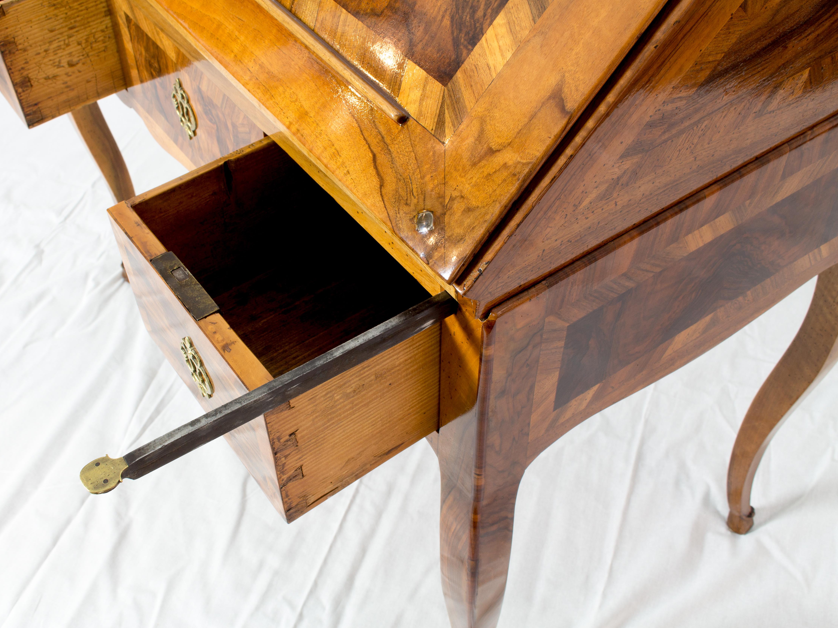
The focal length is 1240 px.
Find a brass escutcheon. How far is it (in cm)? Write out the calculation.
Location: (184, 108)
Edge pixels: (176, 83), (192, 136)
Span in pixels = sqrt((192 - 176)**2 + (136 - 83)**2) = 55 px
Physical span ~ 6.2 cm
Distance from the camera = focal length * physical span / span in pixels = 1240 * 6.2 / 55 = 139.8 cm
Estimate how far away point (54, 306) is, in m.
2.075
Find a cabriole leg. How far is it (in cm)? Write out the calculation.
Location: (104, 150)
Edge pixels: (82, 107), (128, 198)
Span in pixels = sqrt((128 - 82)**2 + (198 - 107)**2) = 102 px
Physical span ~ 15.1 cm
Distance from the camera = focal length * physical span / span in pixels = 1240 * 15.1 / 102 = 183.6 cm
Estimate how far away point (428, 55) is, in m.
1.071
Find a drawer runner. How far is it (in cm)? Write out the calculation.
Location: (264, 396)
Edge pixels: (85, 485), (455, 301)
Span in pixels = sqrt((455 - 85)**2 + (485 - 301)**2) = 413 px
Physical span ~ 32.7 cm
Distance from the camera = focal length * physical span / span in pixels = 1240 * 32.7 / 413 = 98.2 cm
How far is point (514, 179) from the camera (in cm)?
96.9
